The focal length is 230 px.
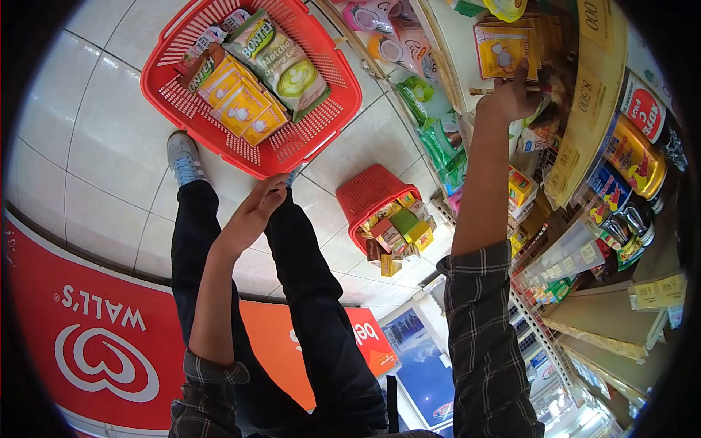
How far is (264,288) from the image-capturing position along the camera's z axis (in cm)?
106.3

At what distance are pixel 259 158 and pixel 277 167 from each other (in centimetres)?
5.7

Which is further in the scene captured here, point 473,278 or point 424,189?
point 424,189

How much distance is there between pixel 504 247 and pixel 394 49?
0.40 meters

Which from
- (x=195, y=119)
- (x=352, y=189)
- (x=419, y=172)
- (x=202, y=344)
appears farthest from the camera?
(x=419, y=172)

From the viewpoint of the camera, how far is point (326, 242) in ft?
3.40

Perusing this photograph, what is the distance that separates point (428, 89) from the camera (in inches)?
18.36

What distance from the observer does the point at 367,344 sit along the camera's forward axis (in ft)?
4.67

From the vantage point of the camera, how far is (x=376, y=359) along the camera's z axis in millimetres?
1343

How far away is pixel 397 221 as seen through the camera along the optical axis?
2.430ft

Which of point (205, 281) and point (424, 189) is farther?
point (424, 189)

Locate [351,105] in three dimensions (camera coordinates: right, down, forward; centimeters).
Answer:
(0.3, -24.3, 42.4)

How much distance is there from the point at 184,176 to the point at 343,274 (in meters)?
1.09

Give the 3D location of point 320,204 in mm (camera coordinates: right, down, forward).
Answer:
(-115, -66, 857)

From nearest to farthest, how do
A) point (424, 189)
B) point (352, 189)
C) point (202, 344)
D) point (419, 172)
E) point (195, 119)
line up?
point (202, 344) → point (195, 119) → point (352, 189) → point (419, 172) → point (424, 189)

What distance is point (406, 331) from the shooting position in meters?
2.49

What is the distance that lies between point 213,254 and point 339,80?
399mm

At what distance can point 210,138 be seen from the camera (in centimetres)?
33.5

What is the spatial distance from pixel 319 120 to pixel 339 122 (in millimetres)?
59

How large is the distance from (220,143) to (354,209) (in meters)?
0.49

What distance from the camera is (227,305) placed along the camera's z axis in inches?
10.45

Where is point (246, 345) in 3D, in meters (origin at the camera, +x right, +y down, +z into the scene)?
(-0.218, 0.258, 0.382)

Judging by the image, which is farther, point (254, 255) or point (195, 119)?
point (254, 255)
